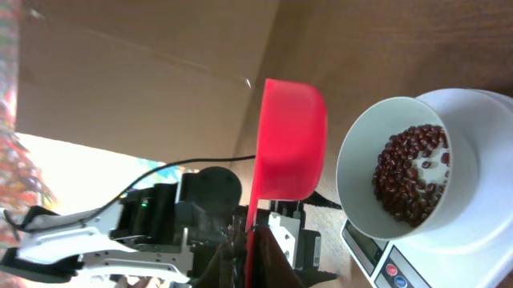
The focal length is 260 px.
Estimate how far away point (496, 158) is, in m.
0.18
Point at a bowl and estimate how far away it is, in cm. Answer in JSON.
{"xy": [397, 113], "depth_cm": 24.0}
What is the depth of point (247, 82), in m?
0.99
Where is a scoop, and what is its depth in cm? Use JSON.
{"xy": [292, 126], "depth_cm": 11.0}
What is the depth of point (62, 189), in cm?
242.7
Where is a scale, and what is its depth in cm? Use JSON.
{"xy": [422, 260], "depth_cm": 23.3}
